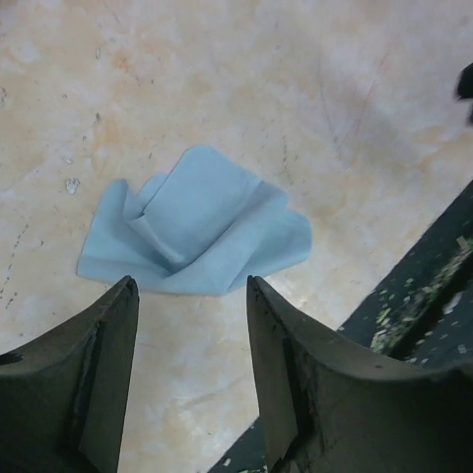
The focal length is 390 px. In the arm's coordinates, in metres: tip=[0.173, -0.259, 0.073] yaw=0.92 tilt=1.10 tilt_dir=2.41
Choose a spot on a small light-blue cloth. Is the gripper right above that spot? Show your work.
Small light-blue cloth: pixel (206, 226)
Going straight down, the gripper lands at: (176, 297)
Error right in the image ≈ 0.017 m
Error up in the image ≈ 0.041 m
Image right, in the arm's axes = (cos(yaw), sin(yaw)) = (cos(0.92), sin(0.92)) = (0.606, 0.796)
Image up, in the arm's axes = (-sin(yaw), cos(yaw)) = (-0.796, 0.606)
Move = error right × image right + error up × image up = 0.017 × (0.606, 0.796) + 0.041 × (-0.796, 0.606) = (-0.022, 0.038) m
Target = tip + move = (0.173, -0.259) + (-0.022, 0.038) = (0.151, -0.221) m
Length of the move = √((-0.022)² + 0.038²) = 0.044 m
Lined up (within 0.02 m)? 0.044 ≥ 0.02, so no
